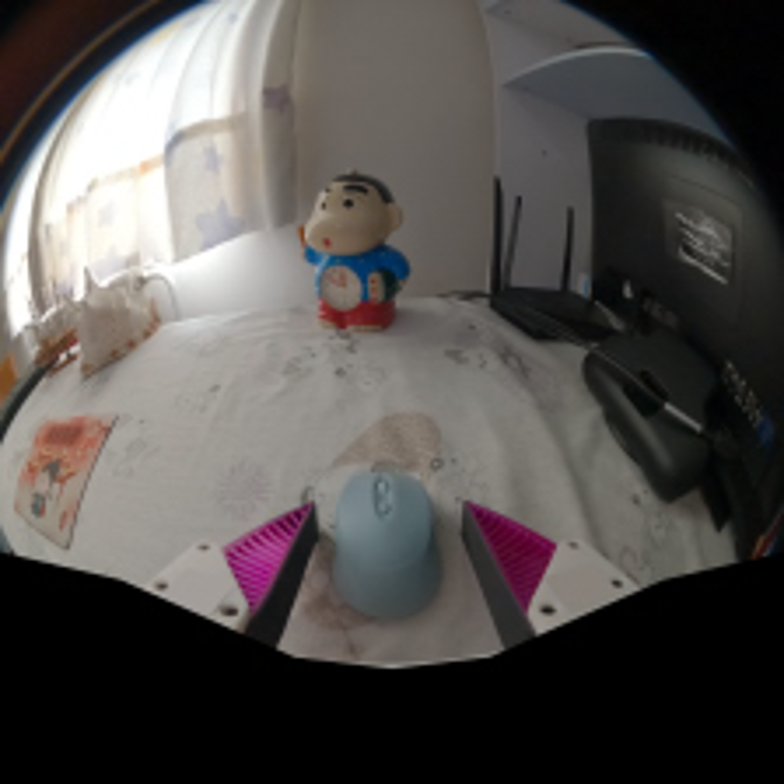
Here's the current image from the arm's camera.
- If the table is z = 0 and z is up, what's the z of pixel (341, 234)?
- 13.7 cm
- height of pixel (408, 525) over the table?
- 3.2 cm
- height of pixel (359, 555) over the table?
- 2.9 cm
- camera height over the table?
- 18.9 cm
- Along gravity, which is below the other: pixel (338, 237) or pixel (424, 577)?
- pixel (424, 577)
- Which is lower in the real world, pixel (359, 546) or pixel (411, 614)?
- pixel (411, 614)
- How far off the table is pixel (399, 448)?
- 0.0 cm
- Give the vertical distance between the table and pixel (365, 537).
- 3.2 cm
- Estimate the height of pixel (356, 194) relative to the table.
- 18.5 cm
